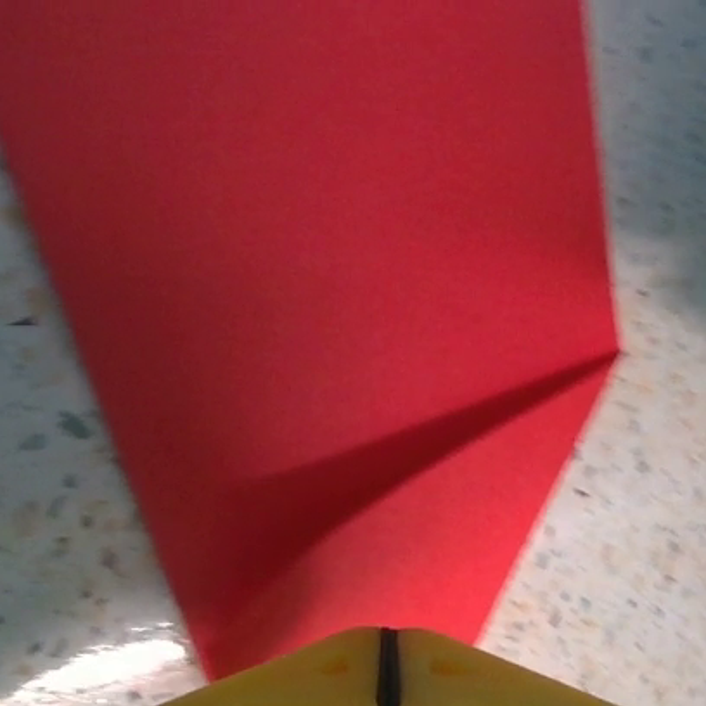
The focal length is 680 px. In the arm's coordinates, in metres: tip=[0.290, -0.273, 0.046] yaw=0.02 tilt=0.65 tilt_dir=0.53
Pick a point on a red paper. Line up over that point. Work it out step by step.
Red paper: at (317, 215)
Spot straight below the gripper: (290, 582)
Gap right in the image ≈ 0.006 m
Gap up in the image ≈ 0.063 m
Image right, in the arm's axes = (cos(yaw), sin(yaw)) = (cos(0.02), sin(0.02)) = (1.000, 0.020)
Image up, in the arm's axes = (-sin(yaw), cos(yaw)) = (-0.020, 1.000)
Move = gap right × image right + gap up × image up = 0.006 × (1.000, 0.020) + 0.063 × (-0.020, 1.000) = (0.005, 0.063) m
Target = tip + move = (0.290, -0.273) + (0.005, 0.063) = (0.295, -0.210) m
Distance to move = √(0.005² + 0.063²) = 0.063 m
Lined up already (within 0.02 m)? 0.063 ≥ 0.02, so no
